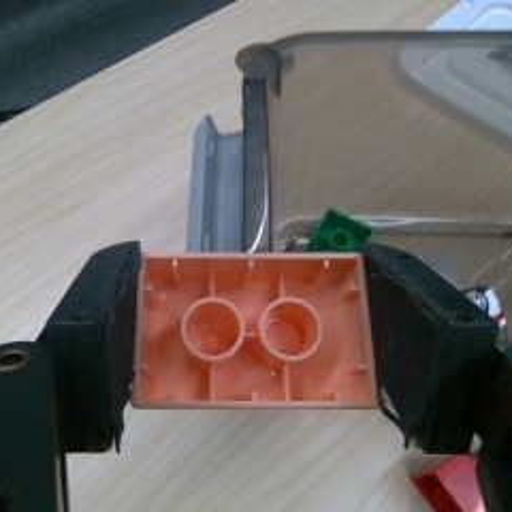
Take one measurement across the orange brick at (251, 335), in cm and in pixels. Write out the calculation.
Actual size ~ 3.1 cm
Edges: (251, 254), (251, 406)
Apparent size = 406 - 254 = 152 px
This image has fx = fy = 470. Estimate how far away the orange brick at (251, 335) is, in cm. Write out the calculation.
Depth = focal length * actual size / apparent size = 470 * 3.1 / 152 = 9.6 cm
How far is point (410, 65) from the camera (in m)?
0.229
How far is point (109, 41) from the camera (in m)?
1.465
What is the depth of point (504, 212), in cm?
32.2
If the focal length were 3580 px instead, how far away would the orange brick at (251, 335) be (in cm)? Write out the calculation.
Depth = focal length * actual size / apparent size = 3580 * 3.1 / 152 = 73.0 cm
